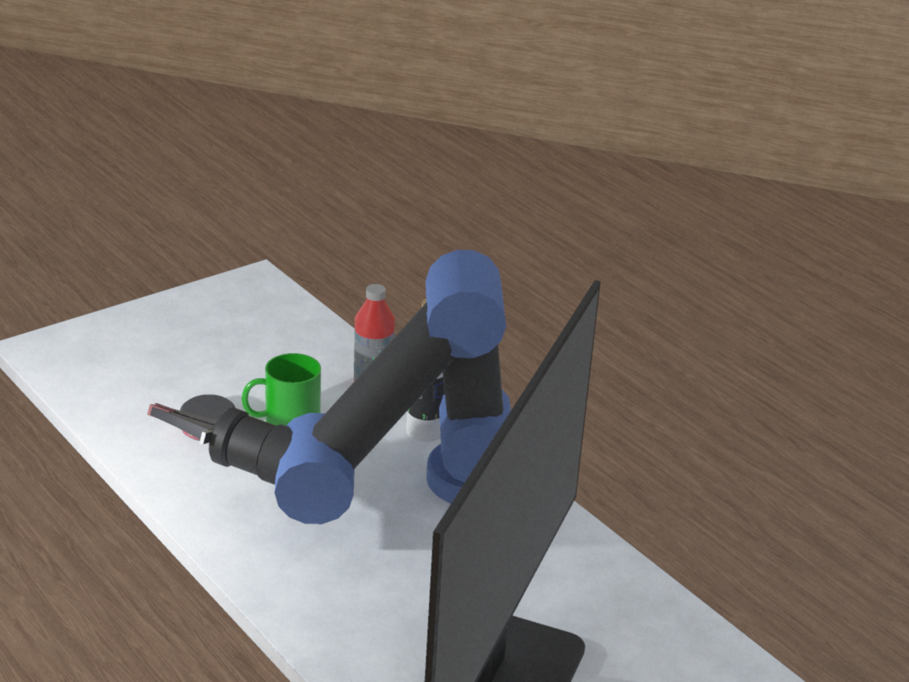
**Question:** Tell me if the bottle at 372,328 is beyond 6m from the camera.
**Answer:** No.

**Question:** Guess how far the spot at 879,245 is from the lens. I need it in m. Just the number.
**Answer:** 4.68

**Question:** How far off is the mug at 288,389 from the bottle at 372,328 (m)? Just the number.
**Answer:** 0.18

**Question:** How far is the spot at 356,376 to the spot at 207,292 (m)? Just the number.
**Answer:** 0.40

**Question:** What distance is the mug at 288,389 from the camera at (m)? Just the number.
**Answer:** 2.48

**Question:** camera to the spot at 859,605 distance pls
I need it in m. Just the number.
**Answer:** 3.35

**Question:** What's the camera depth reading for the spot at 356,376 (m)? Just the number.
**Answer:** 2.63

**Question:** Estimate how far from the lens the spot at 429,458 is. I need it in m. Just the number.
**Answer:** 2.45

